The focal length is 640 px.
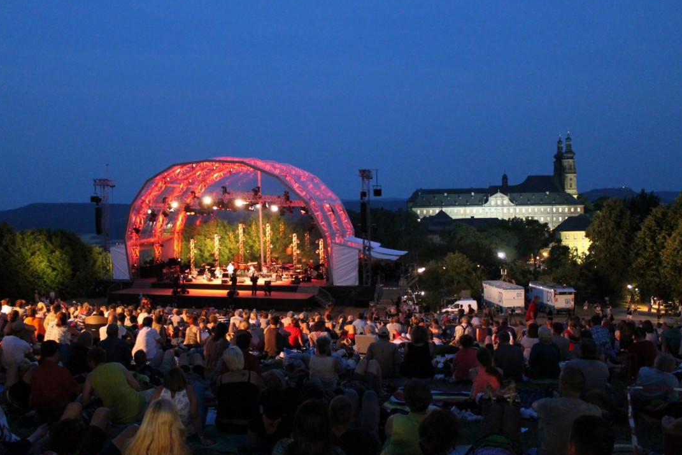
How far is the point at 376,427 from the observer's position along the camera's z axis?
16.0 ft

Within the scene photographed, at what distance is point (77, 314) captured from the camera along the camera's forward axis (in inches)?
495

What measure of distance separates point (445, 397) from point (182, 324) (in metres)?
6.83

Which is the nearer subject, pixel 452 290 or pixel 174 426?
pixel 174 426

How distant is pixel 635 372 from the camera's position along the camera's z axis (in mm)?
7559

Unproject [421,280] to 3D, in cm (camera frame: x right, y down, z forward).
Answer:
(447, 294, 3555)

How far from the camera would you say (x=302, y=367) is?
21.6 ft

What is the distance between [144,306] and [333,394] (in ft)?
27.3

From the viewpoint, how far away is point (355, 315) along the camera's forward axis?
2076cm

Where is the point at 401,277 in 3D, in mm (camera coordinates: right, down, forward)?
(2338, 1935, 24850)

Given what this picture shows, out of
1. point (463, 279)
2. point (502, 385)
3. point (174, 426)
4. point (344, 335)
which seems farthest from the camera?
point (463, 279)

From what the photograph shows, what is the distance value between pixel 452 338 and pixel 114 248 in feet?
58.4

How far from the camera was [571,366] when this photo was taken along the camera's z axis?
5.23 m

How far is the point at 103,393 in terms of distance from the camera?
517 cm

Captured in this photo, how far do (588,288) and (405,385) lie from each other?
118 ft

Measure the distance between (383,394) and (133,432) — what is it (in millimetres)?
3005

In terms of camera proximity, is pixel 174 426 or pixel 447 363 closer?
pixel 174 426

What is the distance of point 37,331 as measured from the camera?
32.7 feet

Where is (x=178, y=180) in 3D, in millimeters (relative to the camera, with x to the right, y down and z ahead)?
(-6622, -1906, 25938)

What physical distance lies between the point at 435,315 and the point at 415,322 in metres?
7.35

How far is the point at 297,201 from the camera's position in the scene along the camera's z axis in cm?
2443

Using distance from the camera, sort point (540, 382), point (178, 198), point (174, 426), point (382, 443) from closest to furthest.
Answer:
point (174, 426), point (382, 443), point (540, 382), point (178, 198)

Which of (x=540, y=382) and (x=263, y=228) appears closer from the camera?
(x=540, y=382)
